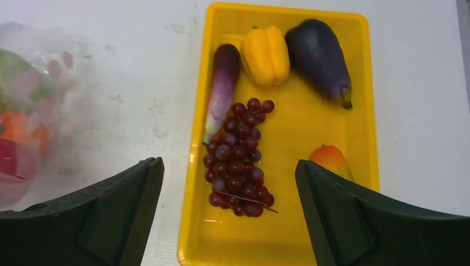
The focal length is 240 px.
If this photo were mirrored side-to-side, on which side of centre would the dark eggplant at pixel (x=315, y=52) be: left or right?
left

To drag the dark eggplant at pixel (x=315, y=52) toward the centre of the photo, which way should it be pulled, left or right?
left

